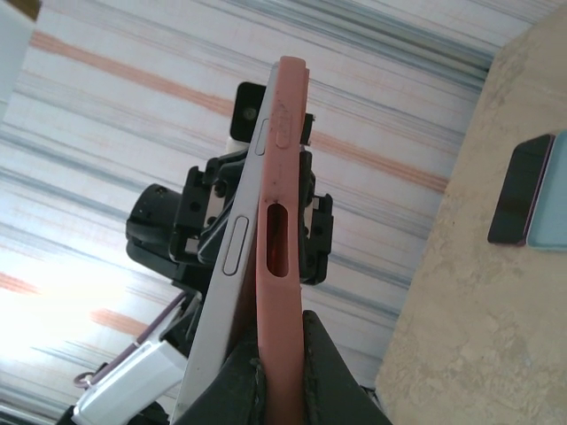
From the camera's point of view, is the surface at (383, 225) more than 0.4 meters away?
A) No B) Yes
B
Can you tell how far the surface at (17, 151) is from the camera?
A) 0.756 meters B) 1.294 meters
A
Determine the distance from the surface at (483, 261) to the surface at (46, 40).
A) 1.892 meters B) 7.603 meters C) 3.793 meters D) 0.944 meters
D
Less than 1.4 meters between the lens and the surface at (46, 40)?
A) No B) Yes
B
